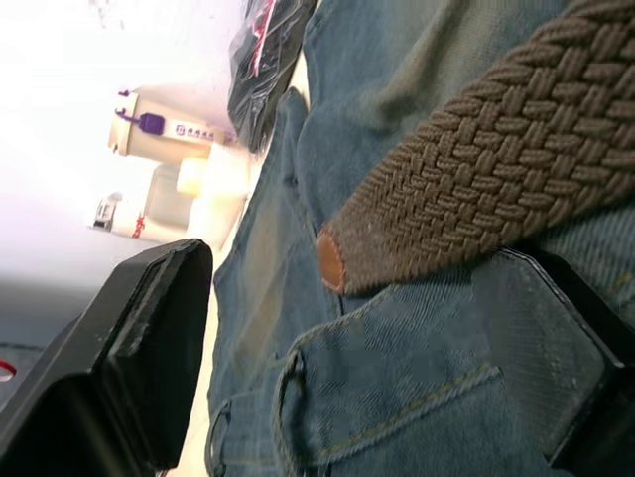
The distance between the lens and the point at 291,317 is 26.3 cm.
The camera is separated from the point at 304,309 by 24.1 cm.
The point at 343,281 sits 15.9 cm from the camera.
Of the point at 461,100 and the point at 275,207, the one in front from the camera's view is the point at 461,100.
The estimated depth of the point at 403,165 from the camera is 10.3 cm.
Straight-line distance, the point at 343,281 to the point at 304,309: 8.9 cm.
